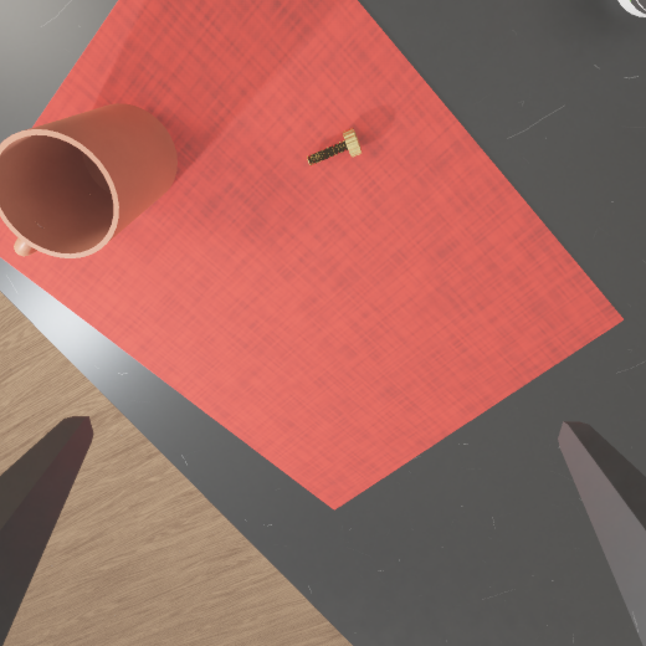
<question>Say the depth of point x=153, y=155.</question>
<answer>353 mm</answer>
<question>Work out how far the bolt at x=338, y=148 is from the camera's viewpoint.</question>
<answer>377 mm</answer>
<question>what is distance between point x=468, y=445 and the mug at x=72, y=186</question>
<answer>413 mm</answer>
